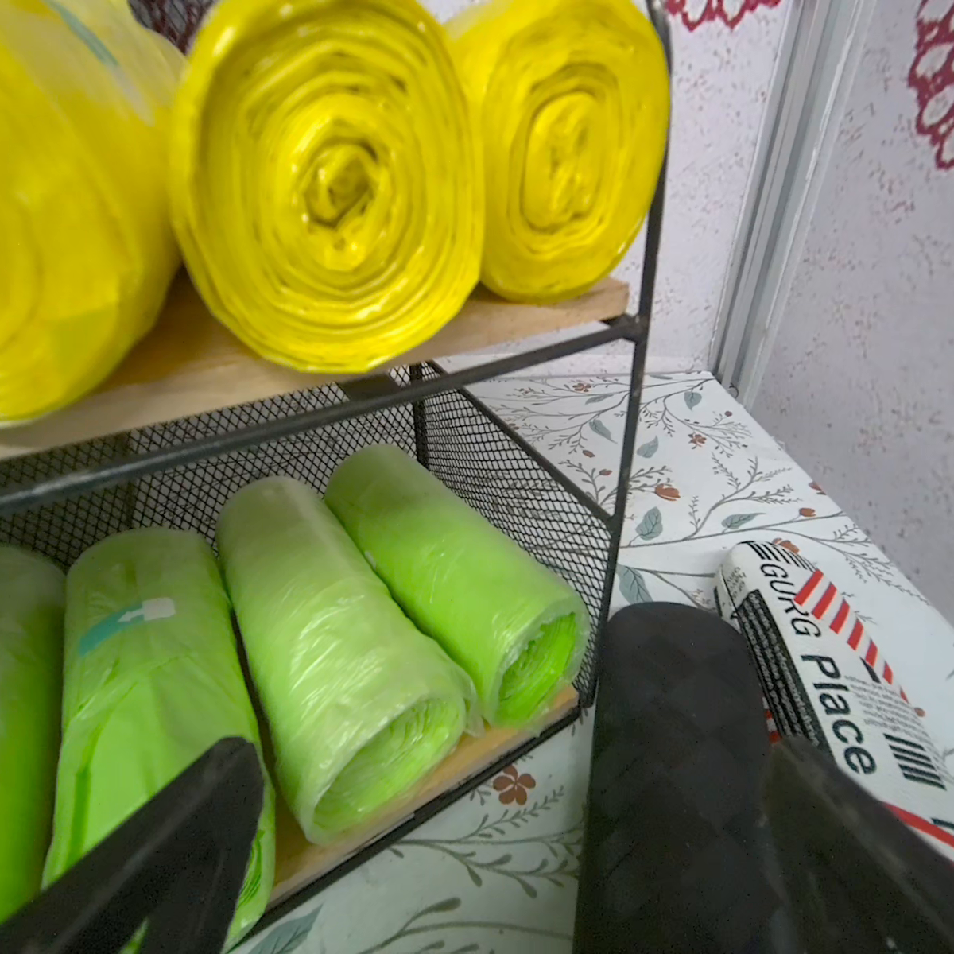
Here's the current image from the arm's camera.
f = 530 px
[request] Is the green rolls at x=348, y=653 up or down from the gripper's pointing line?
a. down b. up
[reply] a
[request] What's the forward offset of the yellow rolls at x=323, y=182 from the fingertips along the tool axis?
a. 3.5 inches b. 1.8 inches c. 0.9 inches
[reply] c
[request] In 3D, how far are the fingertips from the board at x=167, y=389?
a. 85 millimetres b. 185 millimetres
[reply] a
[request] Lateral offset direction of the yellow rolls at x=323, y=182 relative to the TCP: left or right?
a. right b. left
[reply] b
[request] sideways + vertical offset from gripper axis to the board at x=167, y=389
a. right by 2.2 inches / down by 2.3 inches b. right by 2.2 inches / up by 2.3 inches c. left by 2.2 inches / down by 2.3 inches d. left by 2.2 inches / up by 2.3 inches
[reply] d
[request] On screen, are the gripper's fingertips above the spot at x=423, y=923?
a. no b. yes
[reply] b
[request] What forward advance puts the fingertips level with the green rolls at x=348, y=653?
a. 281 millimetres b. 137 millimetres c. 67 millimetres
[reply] c
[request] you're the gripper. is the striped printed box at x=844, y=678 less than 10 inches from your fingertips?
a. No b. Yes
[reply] b
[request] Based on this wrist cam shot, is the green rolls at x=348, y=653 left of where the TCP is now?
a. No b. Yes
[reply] b
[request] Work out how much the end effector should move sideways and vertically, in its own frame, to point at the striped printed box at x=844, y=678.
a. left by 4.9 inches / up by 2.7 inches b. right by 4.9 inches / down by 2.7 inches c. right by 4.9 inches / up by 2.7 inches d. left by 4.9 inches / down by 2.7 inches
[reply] b
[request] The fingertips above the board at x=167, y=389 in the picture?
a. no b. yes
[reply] a
